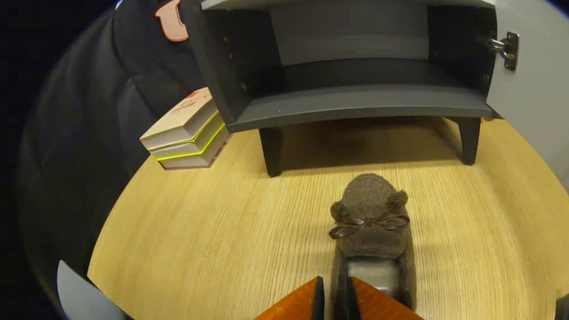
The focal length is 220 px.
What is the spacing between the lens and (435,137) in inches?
11.96

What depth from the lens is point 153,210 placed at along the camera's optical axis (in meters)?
0.352

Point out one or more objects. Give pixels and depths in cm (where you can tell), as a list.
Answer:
- brown fuzzy slipper (371, 223)
- metal hinge (507, 48)
- grey shoe cabinet (360, 106): 21.3 cm

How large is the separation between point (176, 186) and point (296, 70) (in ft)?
1.067

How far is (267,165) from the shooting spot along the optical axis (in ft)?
1.038

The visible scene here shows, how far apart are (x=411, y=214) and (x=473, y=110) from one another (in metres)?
0.164

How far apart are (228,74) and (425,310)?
1.198ft

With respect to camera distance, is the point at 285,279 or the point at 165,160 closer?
the point at 285,279

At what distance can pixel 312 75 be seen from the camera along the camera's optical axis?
12.93 inches

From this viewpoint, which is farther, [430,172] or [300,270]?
[430,172]

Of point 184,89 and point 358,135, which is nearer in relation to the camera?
point 358,135

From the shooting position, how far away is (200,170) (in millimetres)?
396

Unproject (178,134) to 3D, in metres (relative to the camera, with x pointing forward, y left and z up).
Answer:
(0.360, 0.191, 0.058)

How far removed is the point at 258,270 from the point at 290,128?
289 mm

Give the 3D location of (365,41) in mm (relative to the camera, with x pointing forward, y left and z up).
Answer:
(363, -142, 287)

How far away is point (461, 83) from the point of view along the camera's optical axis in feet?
0.756

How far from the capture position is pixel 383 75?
0.917ft

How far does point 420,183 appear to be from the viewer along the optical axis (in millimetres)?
246
